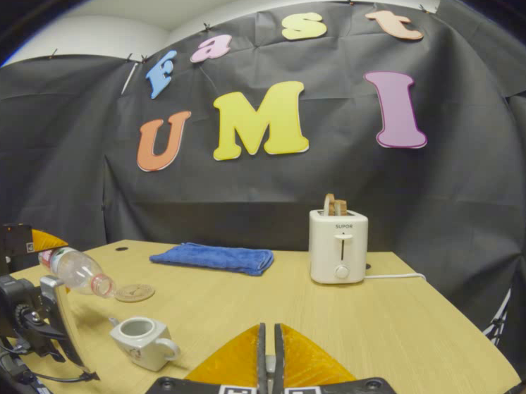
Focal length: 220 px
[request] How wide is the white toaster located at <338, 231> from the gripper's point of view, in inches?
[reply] Roughly 4.7 inches.
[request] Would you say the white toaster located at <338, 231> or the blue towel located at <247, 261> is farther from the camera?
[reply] The more distant is the blue towel.
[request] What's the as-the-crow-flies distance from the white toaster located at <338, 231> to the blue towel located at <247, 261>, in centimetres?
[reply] It comes to 24.8 centimetres.
